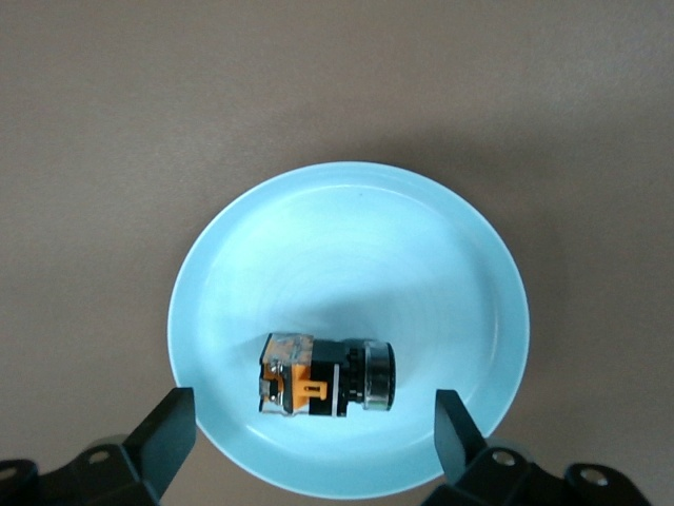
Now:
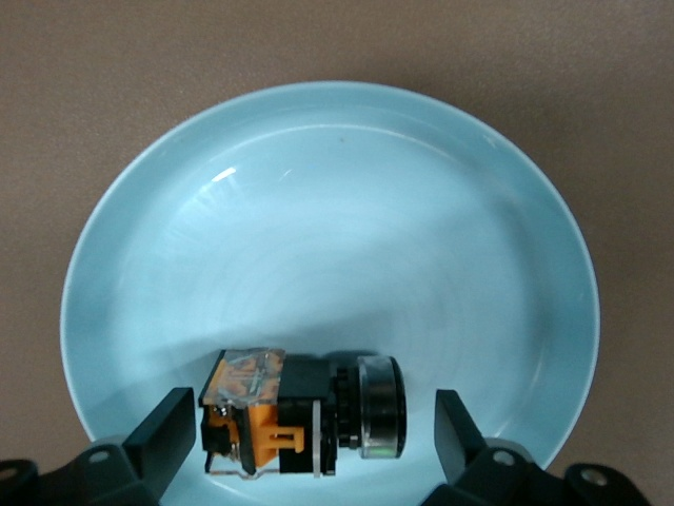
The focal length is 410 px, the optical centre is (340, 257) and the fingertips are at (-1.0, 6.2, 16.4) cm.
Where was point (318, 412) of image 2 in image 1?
[337, 372]
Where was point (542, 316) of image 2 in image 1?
[493, 322]
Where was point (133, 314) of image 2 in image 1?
[212, 305]
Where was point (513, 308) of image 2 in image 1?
[474, 314]
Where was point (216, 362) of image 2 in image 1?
[267, 340]
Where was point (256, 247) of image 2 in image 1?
[298, 262]
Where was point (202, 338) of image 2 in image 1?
[257, 324]
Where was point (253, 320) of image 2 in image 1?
[292, 313]
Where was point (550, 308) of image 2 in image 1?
[498, 317]
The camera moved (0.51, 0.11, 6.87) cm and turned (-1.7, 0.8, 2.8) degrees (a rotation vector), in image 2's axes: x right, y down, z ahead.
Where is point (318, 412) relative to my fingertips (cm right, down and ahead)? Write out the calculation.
In image 1: (337, 372)
Lens distortion: small
With the camera's turn undone = (337, 372) rotated by (1.7, -0.8, -2.8) degrees = (337, 359)
Disparity in y = 359 - 412 = -53 px
Pixels from centre = 359 - 257 = 102 px
Depth = (focal length × move down - pixels from centre × move ahead) / disparity = (410 × 0.11 - 102 × 6.87) / (-53) = (45.1 - 700.74) / (-53) = -655.64 / (-53) = 12.4 cm
Right of the camera = (x - centre x) × depth / focal length = (318 - 340) × 12.4 / 410 = -0.7 cm
Down from the camera = (y - centre y) × depth / focal length = (412 - 257) × 12.4 / 410 = 4.7 cm
Offset = (right, down, depth) - fingertips = (-0.7, 4.7, 12.4) - (-1.0, 6.2, 16.4) = (0.3, -1.5, -4.0) cm
Would closing now pinch that exact spot? no
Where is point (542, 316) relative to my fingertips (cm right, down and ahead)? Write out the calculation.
In image 1: (493, 322)
Lens distortion: small
With the camera's turn undone = (493, 322) rotated by (1.7, -0.8, -2.8) degrees = (489, 302)
Disparity in x = 489 - 542 = -53 px
Pixels from centre = 489 - 340 = 149 px
Depth = (focal length × move right - pixels from centre × move ahead) / disparity = (410 × 0.51 - 149 × 6.87) / (-53) = (209.1 - 1023.63) / (-53) = -814.53 / (-53) = 15.4 cm
Right of the camera = (x - centre x) × depth / focal length = (542 - 340) × 15.4 / 410 = 7.6 cm
Down from the camera = (y - centre y) × depth / focal length = (316 - 257) × 15.4 / 410 = 2.2 cm
Offset = (right, down, depth) - fingertips = (7.6, 2.2, 15.4) - (-1.0, 6.2, 16.4) = (8.6, -4.0, -1.0) cm
Would closing now pinch that exact spot? no
